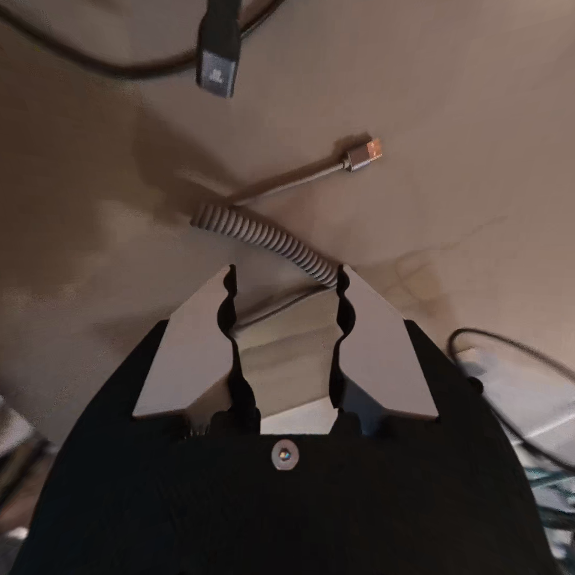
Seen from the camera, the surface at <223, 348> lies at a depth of 0.080 m.
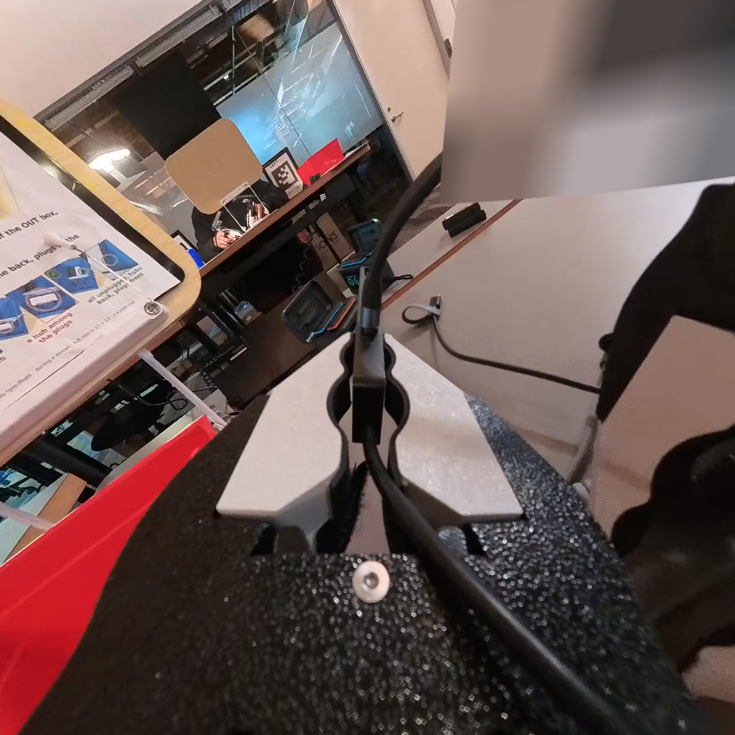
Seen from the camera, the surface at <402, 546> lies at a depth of 0.166 m.
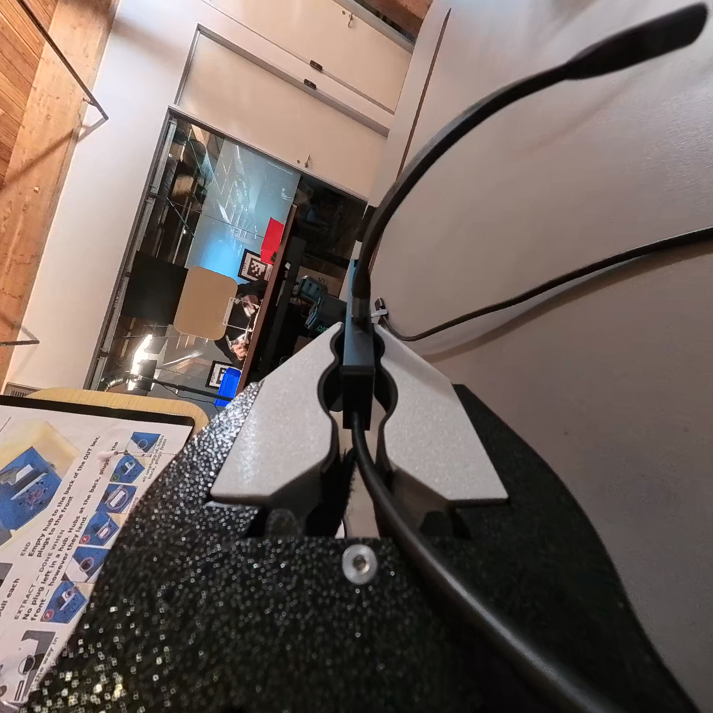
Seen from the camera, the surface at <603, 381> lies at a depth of 0.116 m.
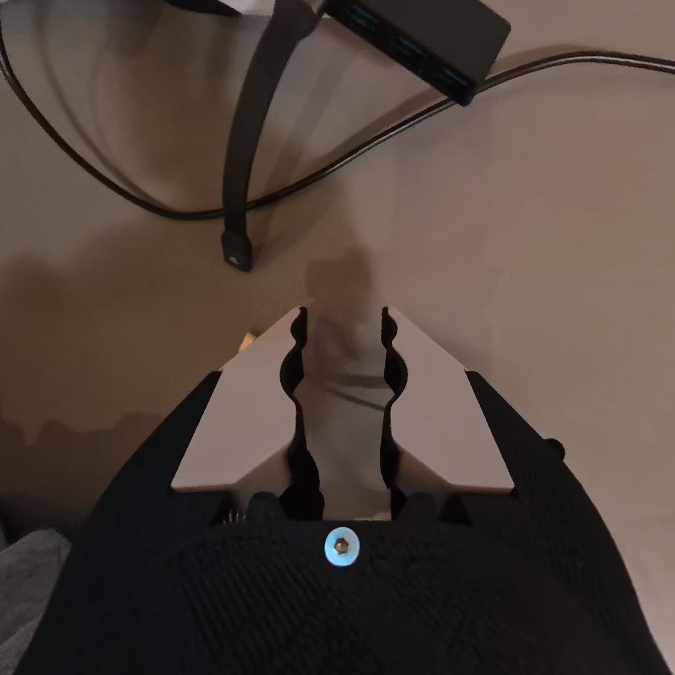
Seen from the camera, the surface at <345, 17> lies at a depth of 0.113 m.
